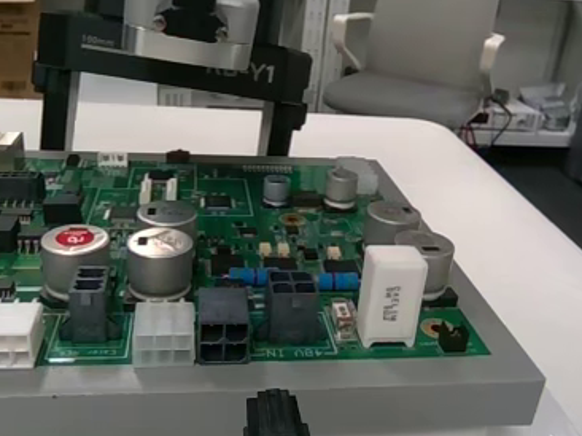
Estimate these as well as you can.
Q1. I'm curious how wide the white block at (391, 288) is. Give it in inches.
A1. About 0.6 in.

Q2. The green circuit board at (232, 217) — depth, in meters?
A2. Estimated at 0.220 m.

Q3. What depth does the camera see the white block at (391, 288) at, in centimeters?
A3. About 15.4 cm.

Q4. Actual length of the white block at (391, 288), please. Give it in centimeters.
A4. around 2.4 cm

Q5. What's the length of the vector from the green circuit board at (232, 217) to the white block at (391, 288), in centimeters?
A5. Just about 8.3 cm.

